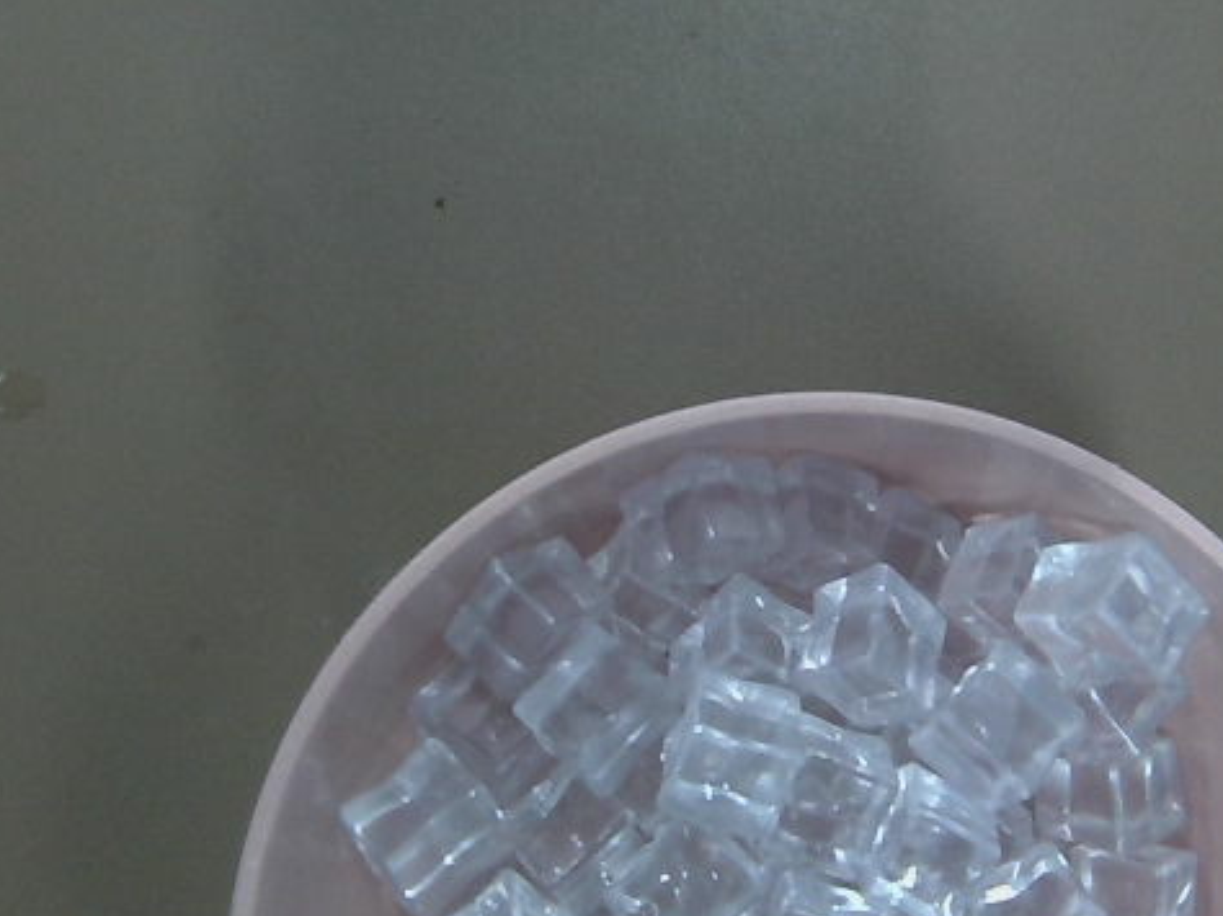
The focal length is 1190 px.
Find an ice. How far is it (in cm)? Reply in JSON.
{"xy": [873, 643], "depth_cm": 23.8}
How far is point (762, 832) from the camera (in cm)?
23.2
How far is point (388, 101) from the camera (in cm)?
29.1
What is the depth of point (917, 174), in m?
0.295
